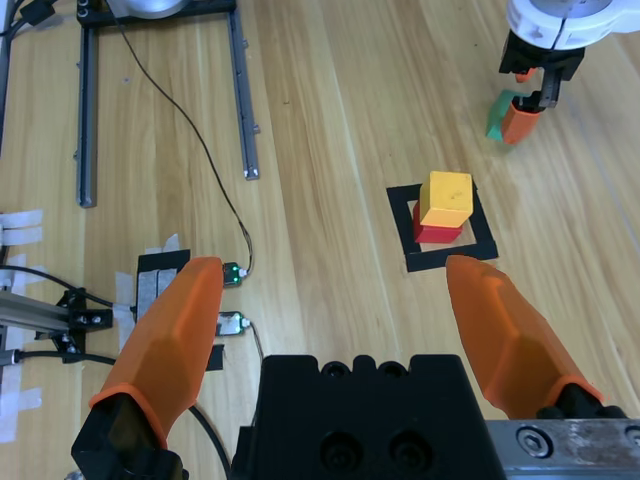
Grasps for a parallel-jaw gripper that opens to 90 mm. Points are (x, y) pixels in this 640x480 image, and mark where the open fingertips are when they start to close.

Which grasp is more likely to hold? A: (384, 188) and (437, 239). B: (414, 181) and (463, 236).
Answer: B

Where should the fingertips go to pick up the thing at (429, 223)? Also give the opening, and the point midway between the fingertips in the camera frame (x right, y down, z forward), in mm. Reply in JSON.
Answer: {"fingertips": [[424, 171], [455, 243]], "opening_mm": 82, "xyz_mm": [119, -42, 389]}

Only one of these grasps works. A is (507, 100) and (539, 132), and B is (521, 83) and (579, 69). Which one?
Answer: B

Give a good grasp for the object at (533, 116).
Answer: [[529, 83], [562, 67]]

